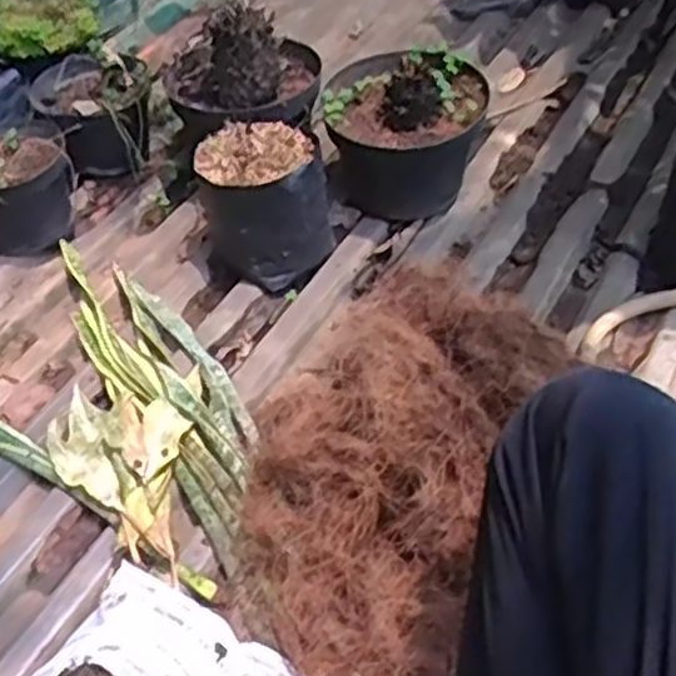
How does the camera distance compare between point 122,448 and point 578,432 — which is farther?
point 122,448

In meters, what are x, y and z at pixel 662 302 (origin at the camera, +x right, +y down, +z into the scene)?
(0.373, -0.041, 1.015)

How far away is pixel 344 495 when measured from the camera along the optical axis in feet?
2.54

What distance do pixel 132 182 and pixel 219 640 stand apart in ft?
2.37

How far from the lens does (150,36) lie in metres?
1.56

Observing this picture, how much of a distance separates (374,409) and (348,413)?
4.3cm

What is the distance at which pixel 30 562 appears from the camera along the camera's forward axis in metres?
0.84

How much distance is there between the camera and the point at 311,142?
1051 millimetres

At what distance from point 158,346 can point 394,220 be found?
353mm

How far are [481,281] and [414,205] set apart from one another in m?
0.13

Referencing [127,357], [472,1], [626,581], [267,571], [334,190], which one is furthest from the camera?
[472,1]

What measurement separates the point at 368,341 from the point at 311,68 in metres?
0.57

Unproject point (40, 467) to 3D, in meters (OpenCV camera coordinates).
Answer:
(-0.311, 0.136, 0.890)

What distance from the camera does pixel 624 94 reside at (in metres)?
1.36

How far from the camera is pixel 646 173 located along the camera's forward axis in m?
1.23

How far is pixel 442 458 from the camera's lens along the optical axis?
0.71m

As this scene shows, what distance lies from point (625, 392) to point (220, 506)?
0.46 metres

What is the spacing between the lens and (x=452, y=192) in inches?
43.37

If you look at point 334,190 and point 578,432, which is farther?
point 334,190

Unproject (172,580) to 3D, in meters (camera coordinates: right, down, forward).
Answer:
(-0.155, 0.227, 0.803)

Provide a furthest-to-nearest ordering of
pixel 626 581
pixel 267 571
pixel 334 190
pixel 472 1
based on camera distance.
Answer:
pixel 472 1, pixel 334 190, pixel 267 571, pixel 626 581

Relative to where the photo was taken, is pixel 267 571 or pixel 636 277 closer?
pixel 267 571

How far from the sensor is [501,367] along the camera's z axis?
810mm
